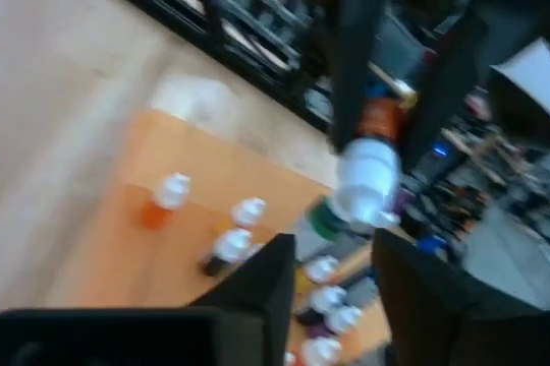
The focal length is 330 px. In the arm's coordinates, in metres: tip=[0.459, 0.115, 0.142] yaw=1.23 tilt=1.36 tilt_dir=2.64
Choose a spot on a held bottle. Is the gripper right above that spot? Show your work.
Held bottle: at (368, 183)
Where the gripper would land: (334, 241)
Gap right in the picture ~ -0.009 m, ignoring height (the point only appears right of the landing spot because of the viewpoint)
Gap up in the picture ~ -0.003 m
Picture right, in the arm's axes = (cos(yaw), sin(yaw)) = (cos(1.23), sin(1.23)) = (0.334, 0.942)
Picture up, in the arm's axes = (-sin(yaw), cos(yaw)) = (-0.942, 0.334)
Move = gap right * picture right + gap up * picture up = -0.009 * (0.334, 0.942) + (-0.003) * (-0.942, 0.334) = (0.000, -0.009) m
Target = tip + move = (0.459, 0.115) + (0.000, -0.009) = (0.459, 0.106) m
Distance to move = sqrt(0.000**2 + (-0.009)**2) = 0.009 m
Lined up (within 0.02 m)? 0.009 < 0.02, so yes
